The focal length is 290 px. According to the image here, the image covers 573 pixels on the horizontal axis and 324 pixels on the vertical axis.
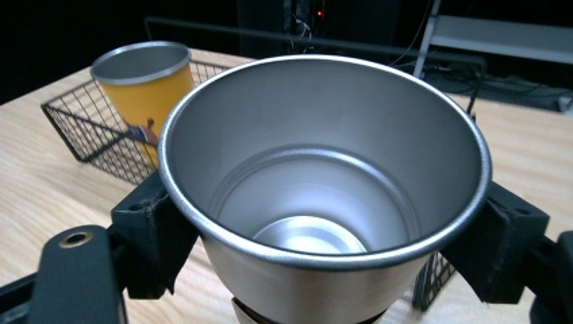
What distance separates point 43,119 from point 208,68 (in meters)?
0.252

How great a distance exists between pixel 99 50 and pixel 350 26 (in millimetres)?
1235

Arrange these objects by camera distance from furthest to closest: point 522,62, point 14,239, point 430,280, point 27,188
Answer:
point 522,62, point 27,188, point 14,239, point 430,280

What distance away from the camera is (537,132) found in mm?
338

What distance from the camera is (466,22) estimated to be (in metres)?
1.421

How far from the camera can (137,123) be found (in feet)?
0.858

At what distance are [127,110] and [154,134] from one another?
1.23 inches

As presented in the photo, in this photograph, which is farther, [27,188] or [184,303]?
[27,188]

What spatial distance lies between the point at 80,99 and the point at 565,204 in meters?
0.613

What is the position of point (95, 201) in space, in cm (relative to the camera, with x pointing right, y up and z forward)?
(-18.8, -4.0, 28.8)

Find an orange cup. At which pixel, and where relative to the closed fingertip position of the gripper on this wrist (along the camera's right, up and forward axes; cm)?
[143, 92], offset (-12.5, 6.3, 12.6)

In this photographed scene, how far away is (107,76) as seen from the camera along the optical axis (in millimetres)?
271

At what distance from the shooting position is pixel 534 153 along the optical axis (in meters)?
0.313

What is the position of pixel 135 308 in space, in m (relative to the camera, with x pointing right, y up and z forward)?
(-0.108, -0.106, 0.210)

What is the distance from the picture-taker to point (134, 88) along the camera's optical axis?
0.234 metres

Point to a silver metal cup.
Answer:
(325, 203)

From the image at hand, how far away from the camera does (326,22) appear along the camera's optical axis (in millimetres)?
1774

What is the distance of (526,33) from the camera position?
1332 millimetres

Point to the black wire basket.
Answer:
[88, 127]

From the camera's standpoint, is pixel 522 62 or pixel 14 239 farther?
pixel 522 62
